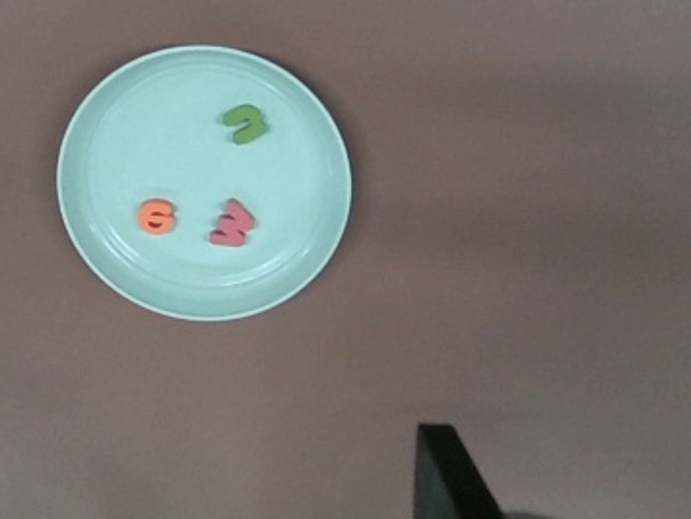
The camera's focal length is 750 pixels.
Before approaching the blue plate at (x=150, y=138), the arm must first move 2.2 inches left and 1.5 inches up.
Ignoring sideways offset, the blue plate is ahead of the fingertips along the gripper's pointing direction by 14.2 inches.
